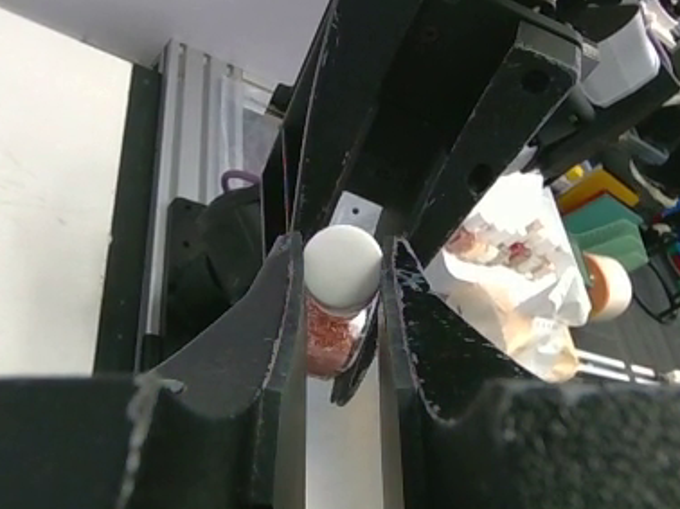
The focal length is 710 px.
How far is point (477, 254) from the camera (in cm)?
87.1
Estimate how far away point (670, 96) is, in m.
0.518
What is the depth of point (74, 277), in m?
0.545
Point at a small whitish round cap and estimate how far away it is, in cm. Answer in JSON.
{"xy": [340, 256], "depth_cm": 12.9}
